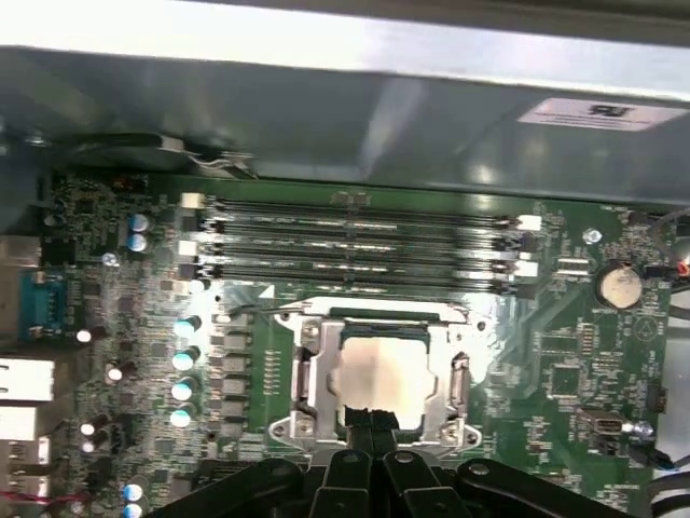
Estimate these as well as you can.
Input: What's the camera's distance to the metal socket near (305,371)?
Output: The metal socket near (305,371) sits about 20.1 cm away.
Input: Range to the small silvery square cpu near (382,369)?
Output: It's 19.9 cm away.
Input: The spot at pixel (352,237): more than 9 cm from the lens or not? True or false?
Output: true
Input: closer one? the spot at pixel (345,367) / the spot at pixel (406,499)
Output: the spot at pixel (406,499)
